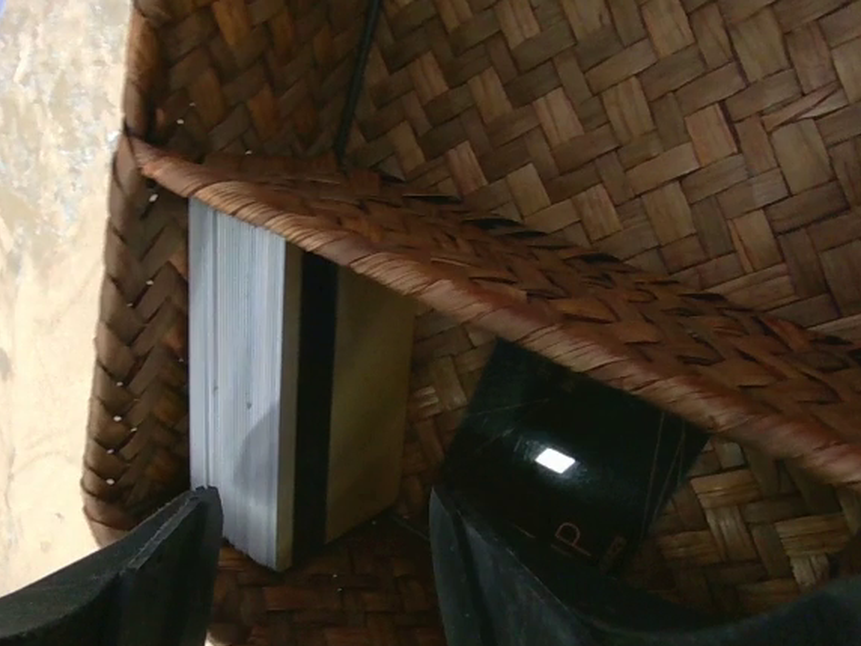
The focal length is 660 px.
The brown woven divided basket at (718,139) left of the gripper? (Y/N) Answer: N.
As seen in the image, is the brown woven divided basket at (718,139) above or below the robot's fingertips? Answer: Above.
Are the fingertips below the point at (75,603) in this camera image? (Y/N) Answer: N.
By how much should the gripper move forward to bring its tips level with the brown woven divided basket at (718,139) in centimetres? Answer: 4.8
